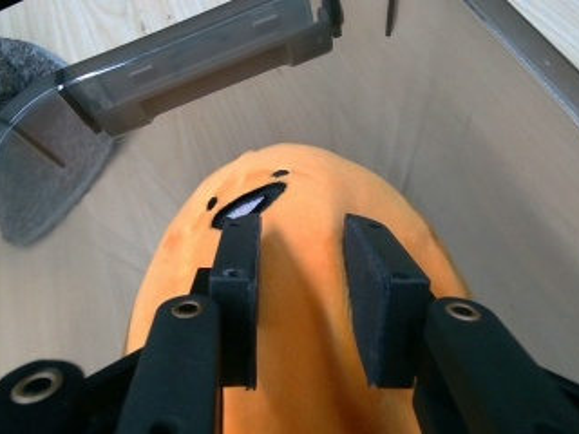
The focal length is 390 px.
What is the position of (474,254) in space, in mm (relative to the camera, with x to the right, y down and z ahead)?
(97, 19, 212)

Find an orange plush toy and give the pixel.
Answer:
[304,194]

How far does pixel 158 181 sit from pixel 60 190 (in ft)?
0.233

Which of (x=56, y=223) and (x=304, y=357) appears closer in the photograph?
(x=304, y=357)

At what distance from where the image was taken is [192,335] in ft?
0.204

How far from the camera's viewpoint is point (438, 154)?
0.239m

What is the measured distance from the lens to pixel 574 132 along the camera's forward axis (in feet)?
0.766

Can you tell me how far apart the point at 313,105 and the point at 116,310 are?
181 mm

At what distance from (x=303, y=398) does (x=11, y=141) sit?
0.405 ft

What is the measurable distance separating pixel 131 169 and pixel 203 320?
0.747 ft

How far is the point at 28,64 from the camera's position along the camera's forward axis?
1.008 ft

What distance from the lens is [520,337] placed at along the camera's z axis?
0.193 m

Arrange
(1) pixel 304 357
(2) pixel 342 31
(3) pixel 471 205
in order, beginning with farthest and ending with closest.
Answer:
(2) pixel 342 31 → (3) pixel 471 205 → (1) pixel 304 357

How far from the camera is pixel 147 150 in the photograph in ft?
0.888

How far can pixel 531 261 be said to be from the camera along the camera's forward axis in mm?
207

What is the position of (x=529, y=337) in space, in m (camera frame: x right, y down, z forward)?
(0.113, 0.057, 0.193)

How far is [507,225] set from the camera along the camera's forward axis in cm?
21.6

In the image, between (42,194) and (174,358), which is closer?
(174,358)
